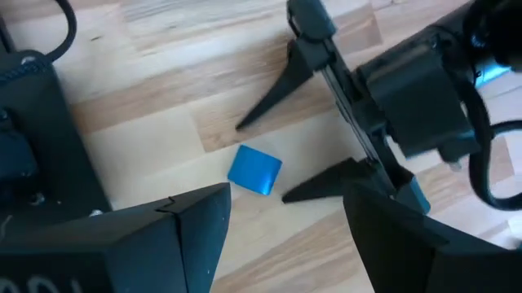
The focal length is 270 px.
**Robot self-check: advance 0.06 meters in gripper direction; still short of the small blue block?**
Yes

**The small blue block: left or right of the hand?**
Left

